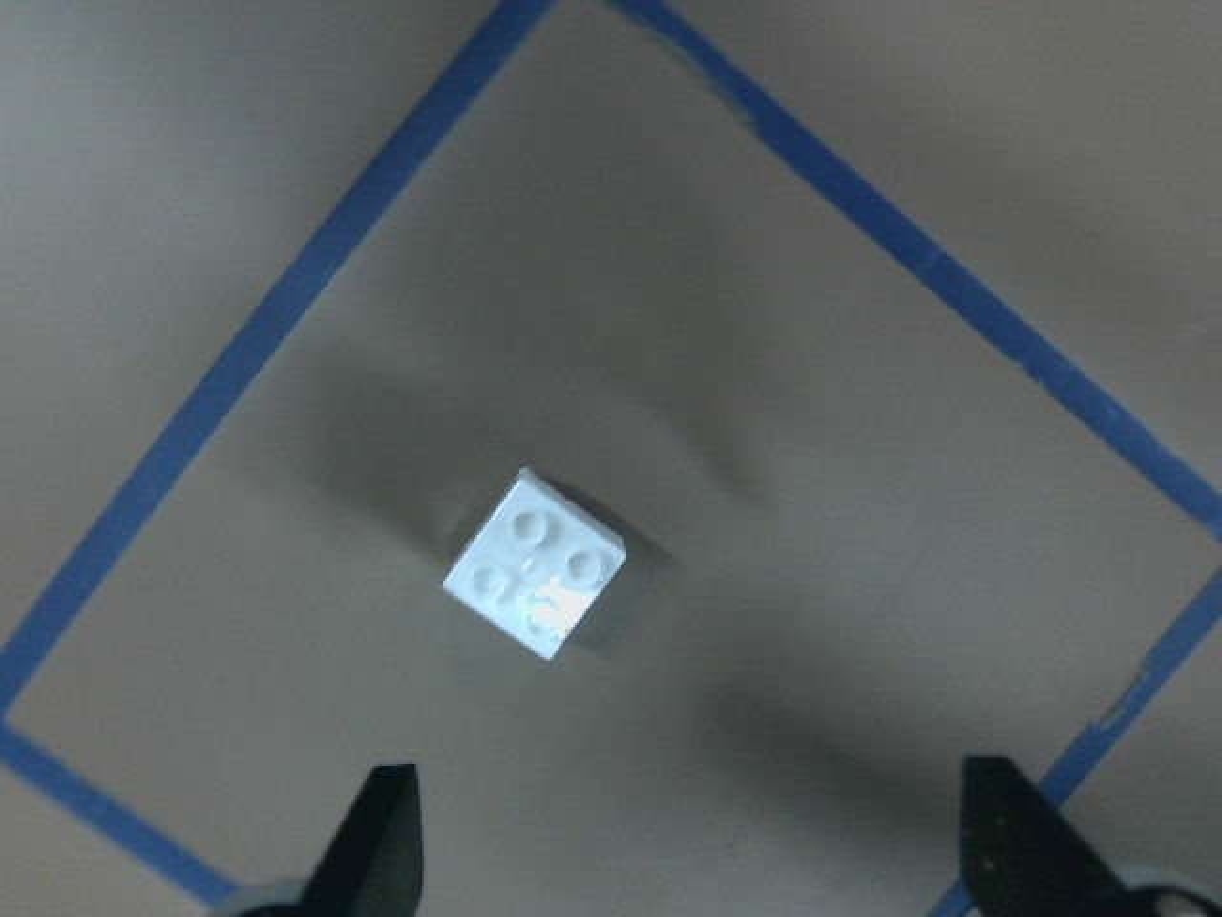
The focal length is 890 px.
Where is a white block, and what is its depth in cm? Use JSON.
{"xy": [537, 564], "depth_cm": 21.2}
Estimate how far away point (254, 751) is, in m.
0.22
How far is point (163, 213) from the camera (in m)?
0.21
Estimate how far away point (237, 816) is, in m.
0.22
